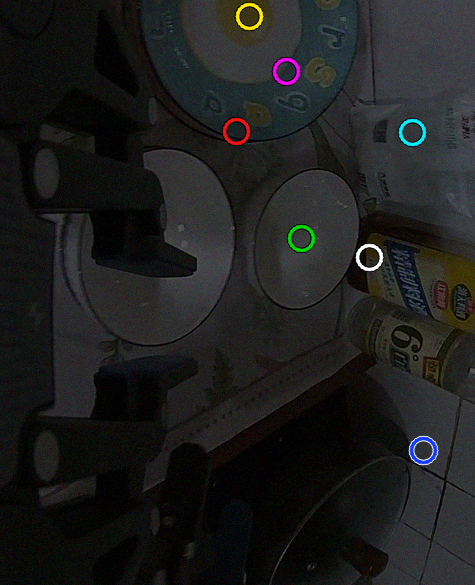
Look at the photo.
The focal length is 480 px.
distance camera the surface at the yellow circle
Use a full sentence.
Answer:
The surface at the yellow circle is at a depth of 32.7 centimetres.
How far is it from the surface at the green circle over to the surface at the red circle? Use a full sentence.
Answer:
The 3D distance between the surface at the green circle and the surface at the red circle comes to 14.0 centimetres.
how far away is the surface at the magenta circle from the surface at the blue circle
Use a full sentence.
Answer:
In the real scene, the surface at the blue circle and the surface at the magenta circle are separated by 51.6 centimetres, point to point.
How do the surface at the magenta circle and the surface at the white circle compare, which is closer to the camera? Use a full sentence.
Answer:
Comparing the surface at the magenta circle with the surface at the white circle, the nearer to the camera is the surface at the magenta circle.
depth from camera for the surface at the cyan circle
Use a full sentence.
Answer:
The surface at the cyan circle appears at a camera distance of 40.0 centimetres.
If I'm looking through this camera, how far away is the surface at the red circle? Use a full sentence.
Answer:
Along the camera's viewing axis, the surface at the red circle is 33.3 centimetres out.
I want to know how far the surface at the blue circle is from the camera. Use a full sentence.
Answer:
From the lens, the surface at the blue circle is about 60.7 centimetres away.
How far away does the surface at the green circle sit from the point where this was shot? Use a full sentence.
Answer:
The surface at the green circle is at a depth of 44.0 centimetres.
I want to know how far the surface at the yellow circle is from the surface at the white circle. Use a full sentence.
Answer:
The Euclidean distance from the surface at the yellow circle to the surface at the white circle measures 26.7 centimetres.
